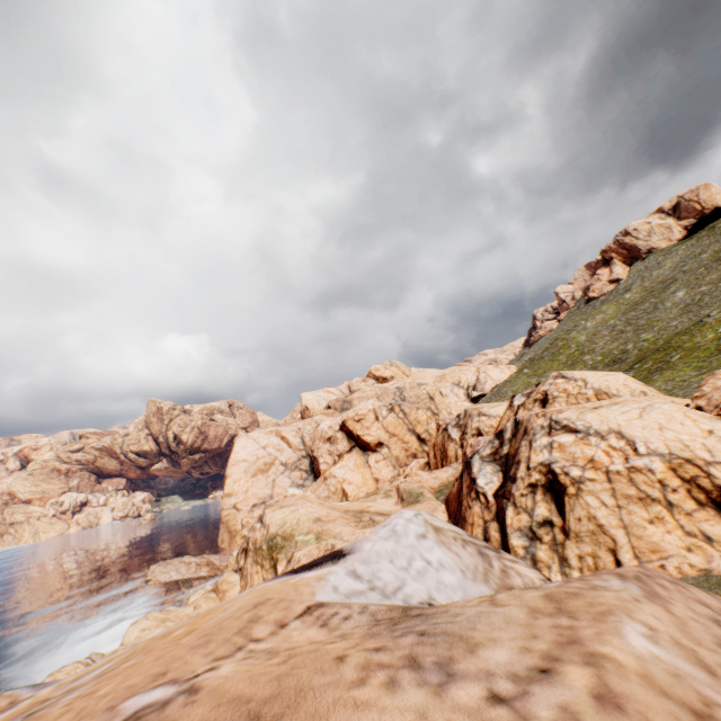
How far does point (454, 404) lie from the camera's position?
76.2 metres

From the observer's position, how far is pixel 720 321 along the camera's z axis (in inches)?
1623

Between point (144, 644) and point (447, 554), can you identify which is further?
point (447, 554)

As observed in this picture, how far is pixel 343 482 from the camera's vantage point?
61.5 m

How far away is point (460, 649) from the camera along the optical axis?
2504 mm

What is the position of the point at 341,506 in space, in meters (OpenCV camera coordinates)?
(-1.83, 14.33, 35.41)

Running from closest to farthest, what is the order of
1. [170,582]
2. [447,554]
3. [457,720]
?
[457,720], [447,554], [170,582]

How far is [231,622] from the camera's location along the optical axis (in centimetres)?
391

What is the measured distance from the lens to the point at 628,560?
12.1 metres

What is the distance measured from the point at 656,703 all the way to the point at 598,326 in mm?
85215

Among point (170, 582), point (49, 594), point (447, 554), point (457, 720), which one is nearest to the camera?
point (457, 720)

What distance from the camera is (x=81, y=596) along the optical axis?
48938mm

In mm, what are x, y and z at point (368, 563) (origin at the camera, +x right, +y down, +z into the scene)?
(134, 3228, 5723)

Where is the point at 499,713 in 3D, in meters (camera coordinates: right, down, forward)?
(0.71, 1.81, 1.85)

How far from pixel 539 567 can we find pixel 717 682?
1423 cm

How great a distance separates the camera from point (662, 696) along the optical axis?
6.62 feet

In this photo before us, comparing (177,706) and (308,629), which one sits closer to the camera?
(177,706)

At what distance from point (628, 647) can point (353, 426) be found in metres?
67.3

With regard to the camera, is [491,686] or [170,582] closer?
[491,686]

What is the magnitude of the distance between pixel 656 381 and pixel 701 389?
2050cm

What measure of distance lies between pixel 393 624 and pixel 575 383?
30.5 metres

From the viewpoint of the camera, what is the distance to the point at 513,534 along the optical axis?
15.1m

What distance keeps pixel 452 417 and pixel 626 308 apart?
4907 centimetres
